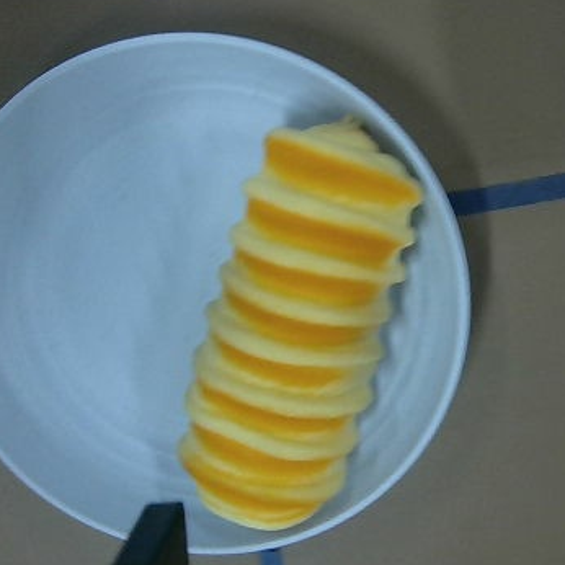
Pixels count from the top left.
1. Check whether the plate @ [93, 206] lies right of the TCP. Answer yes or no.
No
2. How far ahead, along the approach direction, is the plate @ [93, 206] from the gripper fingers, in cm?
14.5
